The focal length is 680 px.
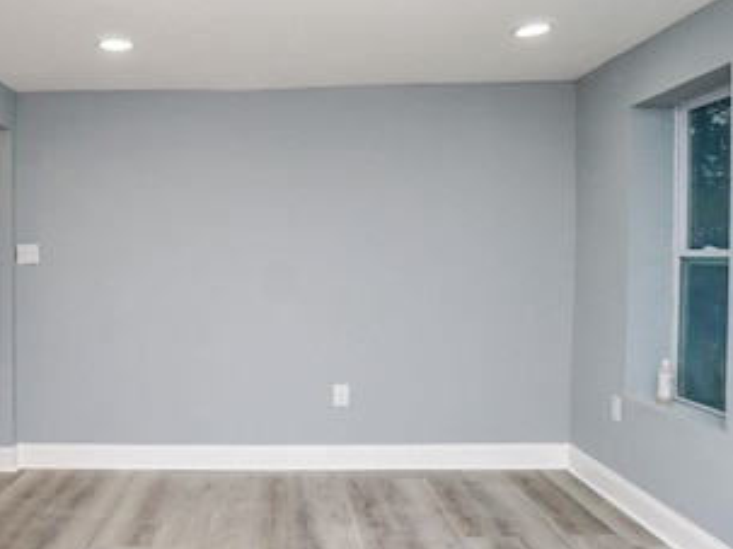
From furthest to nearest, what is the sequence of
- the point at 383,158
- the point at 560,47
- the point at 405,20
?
the point at 383,158
the point at 560,47
the point at 405,20

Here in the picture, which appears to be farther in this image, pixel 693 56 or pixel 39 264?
pixel 39 264

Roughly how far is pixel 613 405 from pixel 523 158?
4.82 feet

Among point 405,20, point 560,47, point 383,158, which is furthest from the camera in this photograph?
point 383,158

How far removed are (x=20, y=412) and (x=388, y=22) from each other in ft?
9.90

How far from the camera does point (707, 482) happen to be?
295 centimetres

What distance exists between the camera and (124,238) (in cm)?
391

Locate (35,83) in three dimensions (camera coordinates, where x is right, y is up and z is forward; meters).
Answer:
(-1.89, 1.08, 3.62)

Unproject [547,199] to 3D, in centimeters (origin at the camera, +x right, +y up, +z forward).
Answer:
(103, 44, 420)

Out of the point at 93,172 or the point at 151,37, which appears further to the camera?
the point at 93,172

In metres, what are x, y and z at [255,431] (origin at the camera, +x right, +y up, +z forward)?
(-0.69, -0.94, 4.02)

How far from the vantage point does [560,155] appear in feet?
13.8

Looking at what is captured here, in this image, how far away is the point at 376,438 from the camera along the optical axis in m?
4.09

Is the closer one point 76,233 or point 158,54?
point 158,54

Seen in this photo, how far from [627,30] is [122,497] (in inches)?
131

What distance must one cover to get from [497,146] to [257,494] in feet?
7.92

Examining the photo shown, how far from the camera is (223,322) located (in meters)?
3.99

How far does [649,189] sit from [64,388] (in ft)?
11.1

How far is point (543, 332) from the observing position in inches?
166

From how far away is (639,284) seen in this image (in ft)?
11.8

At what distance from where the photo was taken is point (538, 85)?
4.17 meters

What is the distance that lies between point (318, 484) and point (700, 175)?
8.13 feet

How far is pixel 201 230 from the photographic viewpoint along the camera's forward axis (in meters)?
3.97
